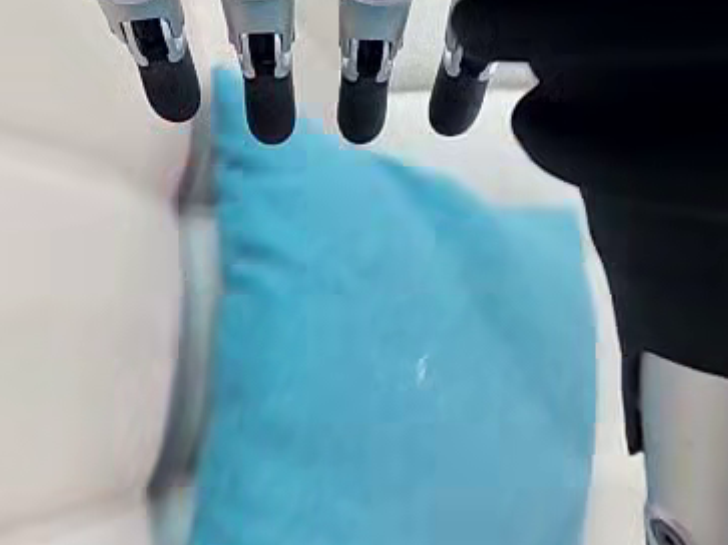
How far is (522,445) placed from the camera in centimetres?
42.3

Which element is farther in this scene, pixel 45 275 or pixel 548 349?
pixel 548 349

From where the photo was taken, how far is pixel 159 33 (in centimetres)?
13.3

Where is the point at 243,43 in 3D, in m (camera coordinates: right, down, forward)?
(-0.031, -0.058, 0.150)

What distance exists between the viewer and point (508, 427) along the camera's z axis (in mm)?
417

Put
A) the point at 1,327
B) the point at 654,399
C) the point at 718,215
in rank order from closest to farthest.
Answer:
the point at 718,215
the point at 654,399
the point at 1,327

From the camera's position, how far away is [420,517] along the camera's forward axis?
0.378 meters

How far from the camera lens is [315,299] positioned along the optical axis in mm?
382

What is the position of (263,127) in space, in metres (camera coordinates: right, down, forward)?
(-0.031, -0.045, 0.183)

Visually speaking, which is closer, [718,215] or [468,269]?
[718,215]

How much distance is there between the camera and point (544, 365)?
1.458ft

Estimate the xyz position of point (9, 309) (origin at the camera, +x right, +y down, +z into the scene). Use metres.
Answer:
(-0.180, 0.018, 0.319)

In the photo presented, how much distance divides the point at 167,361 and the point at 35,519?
0.117 m

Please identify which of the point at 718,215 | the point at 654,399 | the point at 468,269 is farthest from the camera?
the point at 468,269

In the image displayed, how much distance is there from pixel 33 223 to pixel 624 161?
33.7 centimetres

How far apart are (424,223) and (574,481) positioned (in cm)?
22.1

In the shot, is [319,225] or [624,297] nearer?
[624,297]

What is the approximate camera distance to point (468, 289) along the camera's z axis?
0.421 meters

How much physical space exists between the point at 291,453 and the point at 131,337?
0.417 ft

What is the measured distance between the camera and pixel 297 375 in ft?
1.209

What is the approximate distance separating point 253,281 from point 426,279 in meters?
0.113

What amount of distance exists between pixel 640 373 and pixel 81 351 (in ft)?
1.109

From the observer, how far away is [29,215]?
32.8 cm
